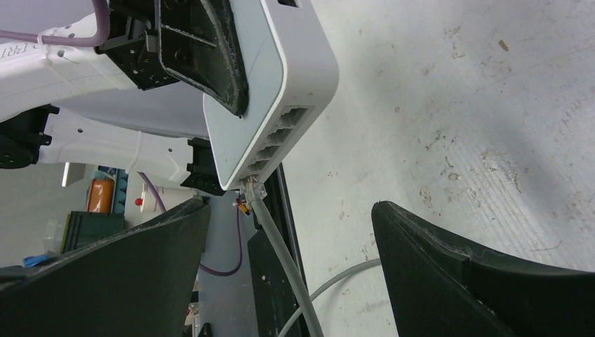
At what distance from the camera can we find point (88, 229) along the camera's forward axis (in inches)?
84.14

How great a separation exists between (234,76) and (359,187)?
265mm

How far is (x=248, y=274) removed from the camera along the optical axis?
0.600 metres

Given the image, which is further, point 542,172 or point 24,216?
point 24,216

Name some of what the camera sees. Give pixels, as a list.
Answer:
- grey cable (284, 263)
- clear plug (250, 188)

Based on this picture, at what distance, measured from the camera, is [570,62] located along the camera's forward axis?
205 millimetres

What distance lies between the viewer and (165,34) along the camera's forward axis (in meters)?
0.167

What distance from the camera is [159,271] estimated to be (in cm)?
9.7

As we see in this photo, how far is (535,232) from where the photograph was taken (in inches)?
8.23

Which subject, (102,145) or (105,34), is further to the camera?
(102,145)

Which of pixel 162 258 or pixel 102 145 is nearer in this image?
pixel 162 258

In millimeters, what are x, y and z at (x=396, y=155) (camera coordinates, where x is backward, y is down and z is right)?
(-324, -13, 107)

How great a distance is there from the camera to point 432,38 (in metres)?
0.303

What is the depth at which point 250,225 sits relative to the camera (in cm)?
62.1

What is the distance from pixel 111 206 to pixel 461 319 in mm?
2866

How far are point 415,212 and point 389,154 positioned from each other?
0.071 m

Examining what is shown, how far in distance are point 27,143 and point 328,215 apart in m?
0.389

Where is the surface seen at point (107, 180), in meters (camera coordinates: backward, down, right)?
(-2.577, 0.103, -1.605)
